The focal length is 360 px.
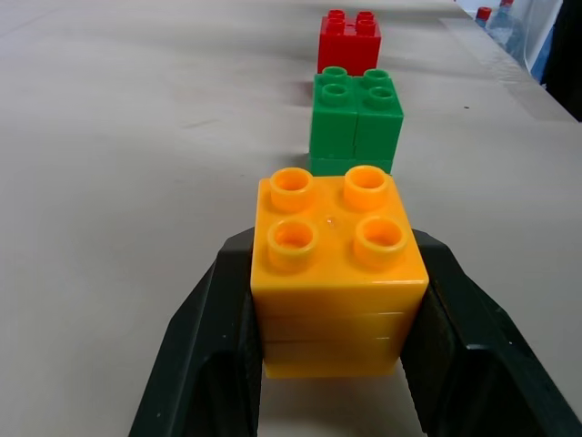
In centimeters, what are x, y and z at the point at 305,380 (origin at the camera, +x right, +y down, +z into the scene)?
(0.3, 3.7, 8.2)

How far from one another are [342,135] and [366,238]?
74 millimetres

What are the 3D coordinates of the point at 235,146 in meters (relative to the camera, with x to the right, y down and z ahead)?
(-0.027, -0.036, 0.175)

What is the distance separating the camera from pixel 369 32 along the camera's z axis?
0.640ft

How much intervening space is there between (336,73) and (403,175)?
0.184 ft

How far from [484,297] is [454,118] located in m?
0.169

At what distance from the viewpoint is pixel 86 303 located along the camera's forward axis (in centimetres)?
10.5

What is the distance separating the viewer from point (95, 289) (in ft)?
0.357

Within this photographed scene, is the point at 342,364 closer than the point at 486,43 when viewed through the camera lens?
Yes

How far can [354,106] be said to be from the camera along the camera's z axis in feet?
0.439

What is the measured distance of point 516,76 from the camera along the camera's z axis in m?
0.256

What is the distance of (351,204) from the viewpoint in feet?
0.253

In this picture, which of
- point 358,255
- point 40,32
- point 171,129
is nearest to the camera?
point 358,255

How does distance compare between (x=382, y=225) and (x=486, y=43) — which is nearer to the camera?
(x=382, y=225)

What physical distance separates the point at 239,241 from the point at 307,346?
2.8 cm

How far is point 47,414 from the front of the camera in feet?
0.271

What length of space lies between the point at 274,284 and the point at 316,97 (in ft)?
0.315

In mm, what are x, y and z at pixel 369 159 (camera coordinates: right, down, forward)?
(31, -24, 141)

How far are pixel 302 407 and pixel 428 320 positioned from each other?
3.4 cm

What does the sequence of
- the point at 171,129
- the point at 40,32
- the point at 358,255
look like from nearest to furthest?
the point at 358,255 → the point at 171,129 → the point at 40,32

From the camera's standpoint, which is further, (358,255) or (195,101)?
(195,101)

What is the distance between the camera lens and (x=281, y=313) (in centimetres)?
6.8

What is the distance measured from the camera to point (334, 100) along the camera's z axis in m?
0.132
